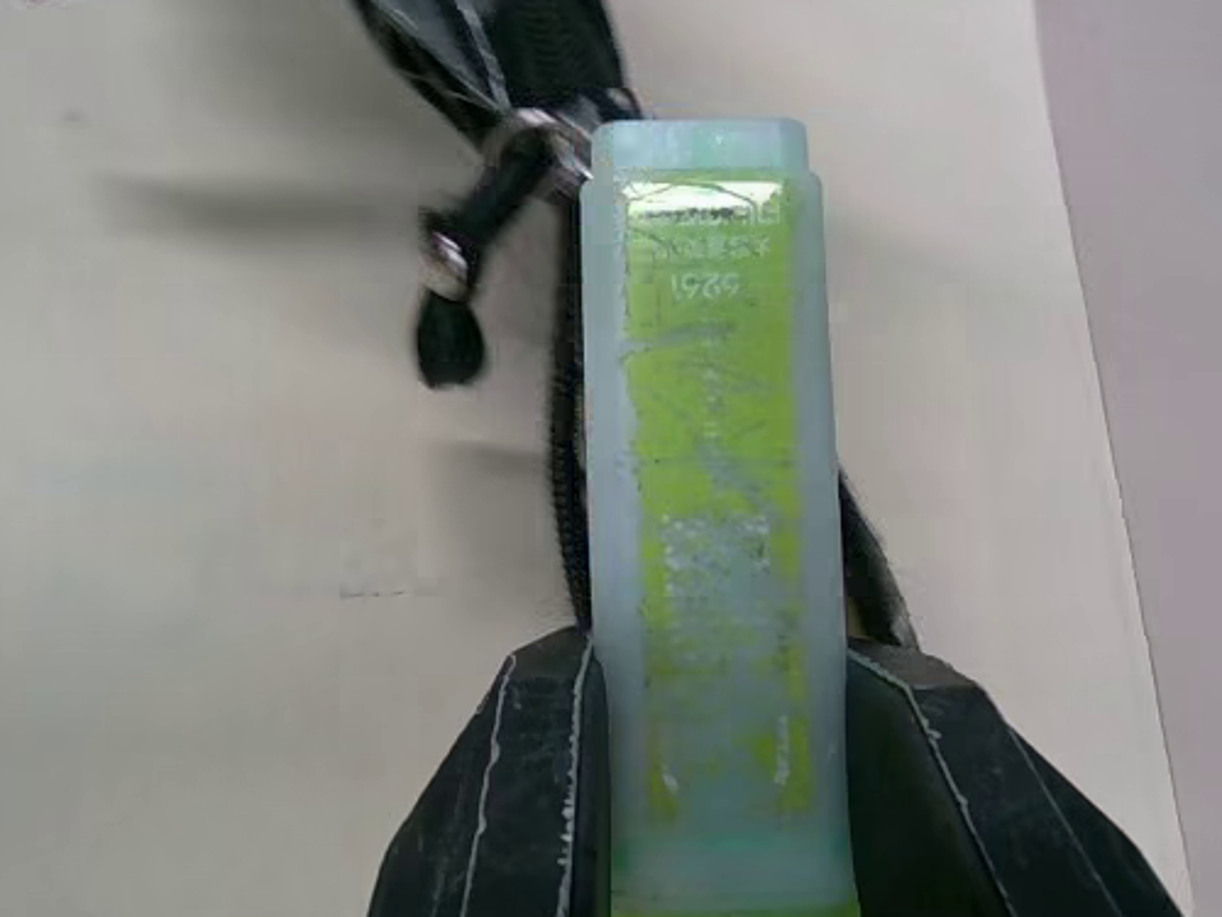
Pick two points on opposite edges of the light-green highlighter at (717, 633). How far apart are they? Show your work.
Physical size ≈ 2.3 cm
Endpoints: (594, 638), (843, 628)
Size in pixels = √((843 - 594)² + (638 - 628)²) = 249 px
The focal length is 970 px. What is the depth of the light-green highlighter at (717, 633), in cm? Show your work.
Distance from the camera = focal length · physical size / size in pixels = 970 · 2.3 / 249 = 9.0 cm
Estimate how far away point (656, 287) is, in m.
0.095
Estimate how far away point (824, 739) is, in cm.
8.9
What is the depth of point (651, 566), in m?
0.091
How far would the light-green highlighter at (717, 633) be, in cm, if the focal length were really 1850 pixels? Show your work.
Distance from the camera = focal length · physical size / size in pixels = 1850 · 2.3 / 249 = 17.1 cm
